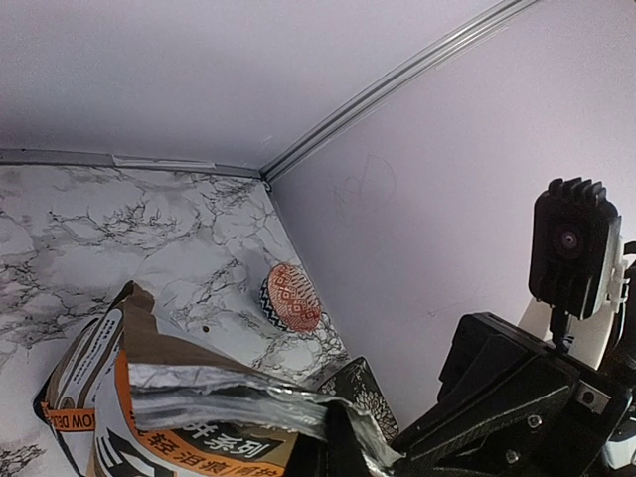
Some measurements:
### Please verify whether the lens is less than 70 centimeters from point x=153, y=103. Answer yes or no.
Yes.

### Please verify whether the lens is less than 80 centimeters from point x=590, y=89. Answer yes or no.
Yes.

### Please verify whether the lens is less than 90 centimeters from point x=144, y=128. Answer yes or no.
Yes.

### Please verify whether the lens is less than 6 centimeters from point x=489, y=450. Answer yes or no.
No.

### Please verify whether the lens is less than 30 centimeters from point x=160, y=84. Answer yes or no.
No.

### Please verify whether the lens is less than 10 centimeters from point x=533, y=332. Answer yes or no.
No.

